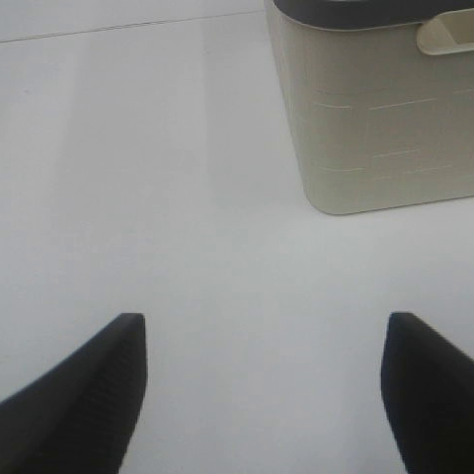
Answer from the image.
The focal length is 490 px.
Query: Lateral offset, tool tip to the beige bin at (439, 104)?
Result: right by 12.4cm
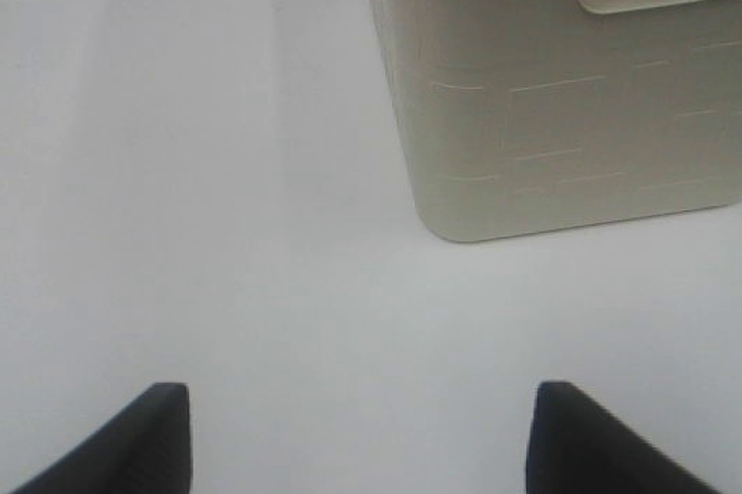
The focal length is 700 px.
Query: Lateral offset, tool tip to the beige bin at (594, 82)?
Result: right by 11.6cm
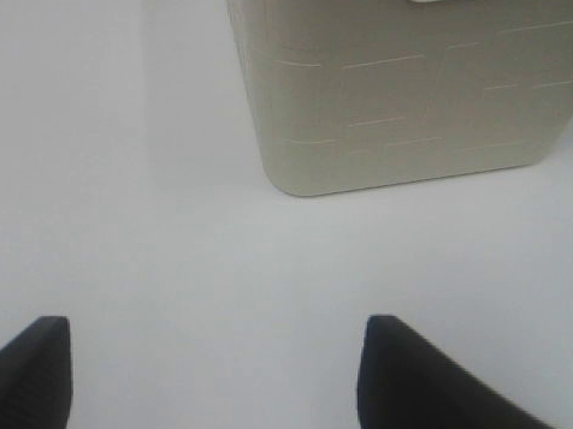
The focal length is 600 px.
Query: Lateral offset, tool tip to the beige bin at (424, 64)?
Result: right by 12.2cm
